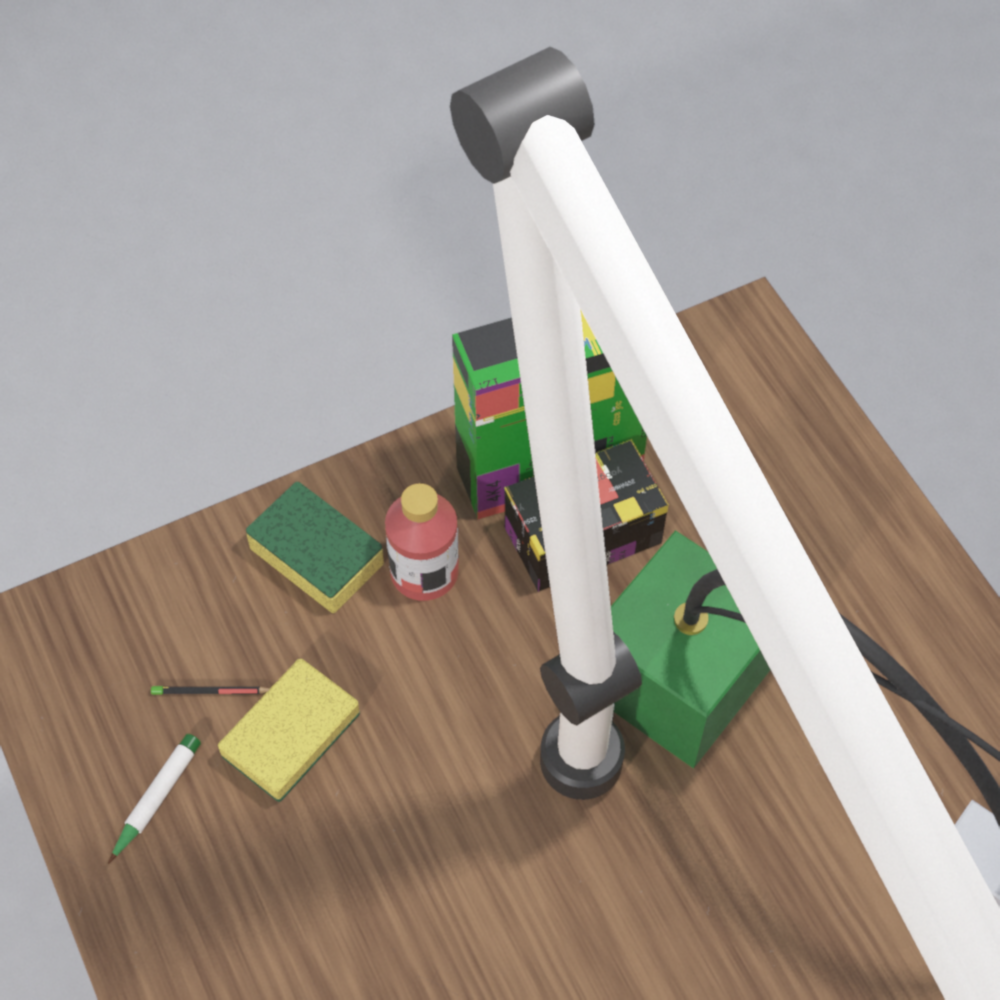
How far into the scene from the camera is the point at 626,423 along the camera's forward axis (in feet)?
5.030

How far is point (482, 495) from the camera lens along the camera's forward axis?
155.1 cm

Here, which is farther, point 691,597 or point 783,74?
point 783,74

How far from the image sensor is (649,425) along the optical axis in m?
0.865

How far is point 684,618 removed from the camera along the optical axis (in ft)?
4.588

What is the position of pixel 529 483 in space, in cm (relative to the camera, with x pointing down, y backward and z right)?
(-1.4, -152.4, 2.6)

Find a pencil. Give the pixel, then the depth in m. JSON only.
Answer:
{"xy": [208, 690], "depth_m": 1.491}

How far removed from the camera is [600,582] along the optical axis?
1210mm

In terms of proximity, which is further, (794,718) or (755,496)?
(794,718)

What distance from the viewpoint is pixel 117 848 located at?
141.4 cm

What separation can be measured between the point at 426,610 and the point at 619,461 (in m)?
0.215

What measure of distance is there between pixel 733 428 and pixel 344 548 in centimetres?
72.2

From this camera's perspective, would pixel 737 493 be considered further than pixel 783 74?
No

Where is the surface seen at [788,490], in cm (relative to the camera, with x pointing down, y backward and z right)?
(-0.9, -160.2, 26.5)

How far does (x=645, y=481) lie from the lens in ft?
5.004

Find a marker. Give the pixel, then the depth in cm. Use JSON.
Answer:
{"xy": [157, 792], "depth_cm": 143.5}

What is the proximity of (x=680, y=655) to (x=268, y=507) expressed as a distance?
40.2cm

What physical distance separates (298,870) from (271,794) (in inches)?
2.66

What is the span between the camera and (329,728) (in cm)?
145.3
